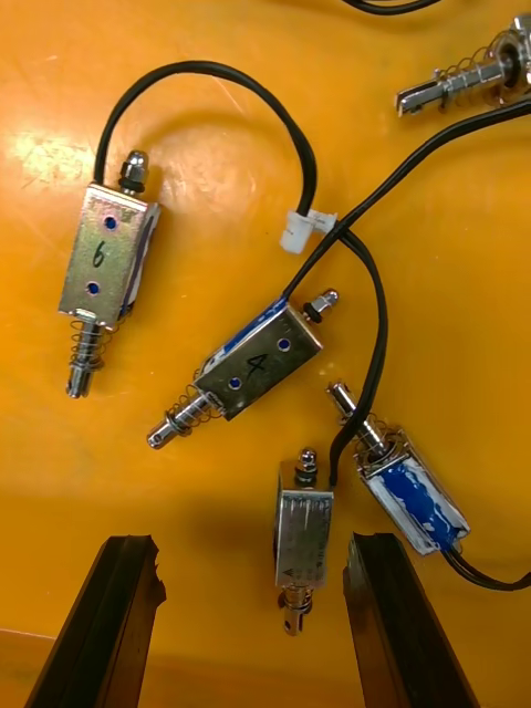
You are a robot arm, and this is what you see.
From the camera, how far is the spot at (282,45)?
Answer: Close to 9.9 centimetres.
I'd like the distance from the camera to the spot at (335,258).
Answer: Looks like 10.9 centimetres.
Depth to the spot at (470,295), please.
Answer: Estimated at 11.0 centimetres.
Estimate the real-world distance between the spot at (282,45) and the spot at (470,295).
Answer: Roughly 7.5 centimetres.
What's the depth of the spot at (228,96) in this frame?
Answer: Roughly 10.2 centimetres from the viewpoint.
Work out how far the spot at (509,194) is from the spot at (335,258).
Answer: Somewhere around 4.4 centimetres.
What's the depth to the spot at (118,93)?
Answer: Estimated at 10.2 centimetres.
